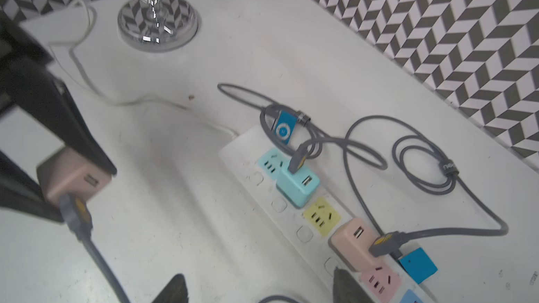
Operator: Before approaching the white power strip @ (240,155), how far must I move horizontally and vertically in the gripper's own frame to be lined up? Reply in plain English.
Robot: Move the gripper 1.0 centimetres to the left and 6.8 centimetres down.
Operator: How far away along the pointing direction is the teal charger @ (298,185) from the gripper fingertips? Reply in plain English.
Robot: 16.2 centimetres.
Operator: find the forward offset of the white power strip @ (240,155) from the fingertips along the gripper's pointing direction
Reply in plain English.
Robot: Roughly 23.7 centimetres ahead of the tips.
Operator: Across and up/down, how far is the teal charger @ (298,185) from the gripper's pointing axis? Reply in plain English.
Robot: The alignment correction needed for the teal charger @ (298,185) in the gripper's own frame is 5.8 centimetres to the right and 6.4 centimetres down.
